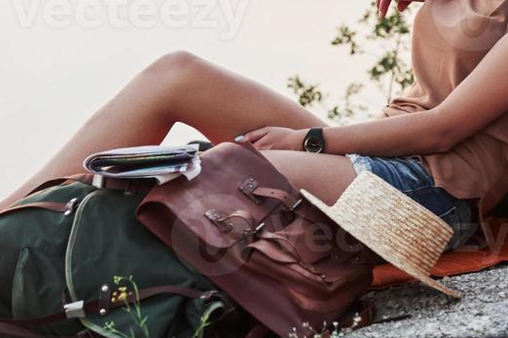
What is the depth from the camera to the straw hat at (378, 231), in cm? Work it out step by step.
Opposite edges: (301, 190), (460, 295)
Real span parallel to the image plane ≈ 35.4 cm
Span in pixels = sqrt((460 - 301)^2 + (295 - 190)^2) = 191 px
Focal length ≈ 1180 px
Distance from the camera = focal length * real span / span in pixels = 1180 * 35.4 / 191 = 218.7 cm
